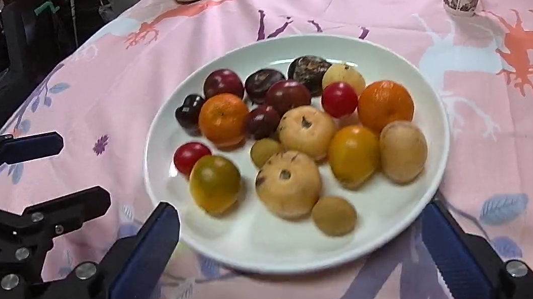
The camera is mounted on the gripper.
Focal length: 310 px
Quick one: is the small tan round fruit at (402, 143) under 50 mm wide?

Yes.

Determine the physical width of the red cherry tomato at (338, 100). No need to be exact.

28 mm.

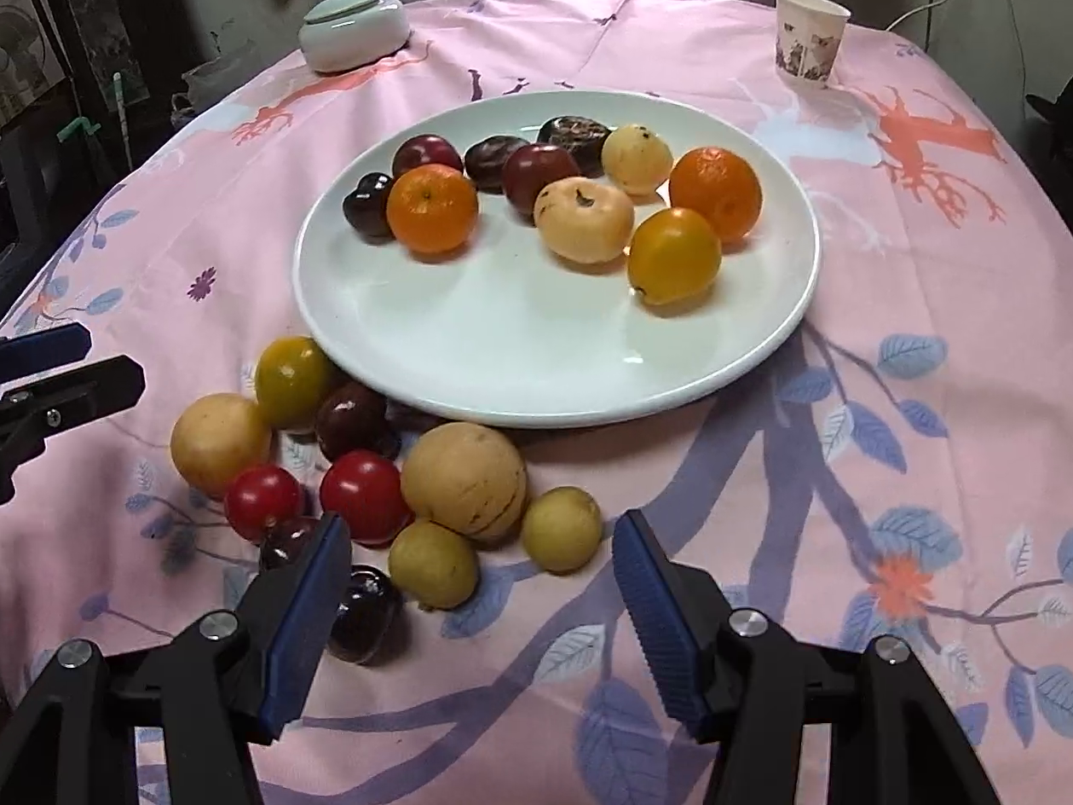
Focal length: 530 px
Quick one: is the orange fruit at (431, 206) under 60 mm wide?

Yes.

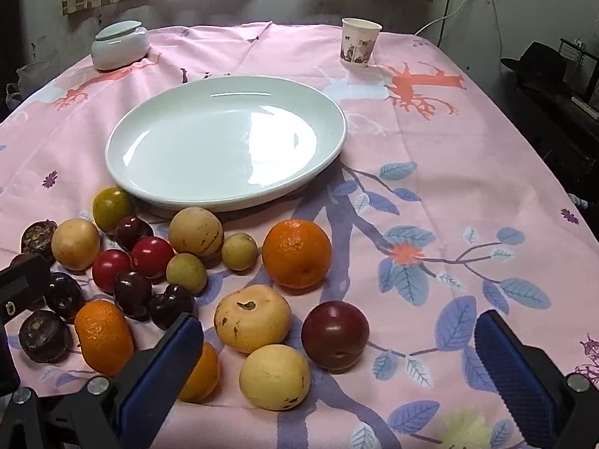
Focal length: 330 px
Quick one: is the orange at (295, 249) under 80 mm wide?

Yes.

